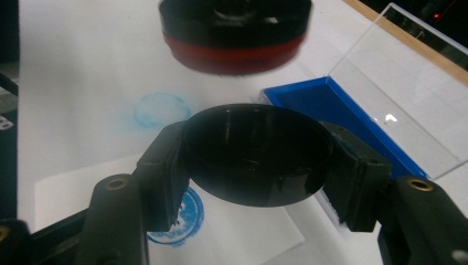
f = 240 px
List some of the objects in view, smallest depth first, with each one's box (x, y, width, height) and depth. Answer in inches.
1. white paper: [35, 156, 270, 109], 6.2 in
2. blue ink pad: [148, 187, 56, 60], 6.4 in
3. blue ink pad: [264, 76, 163, 103], 9.2 in

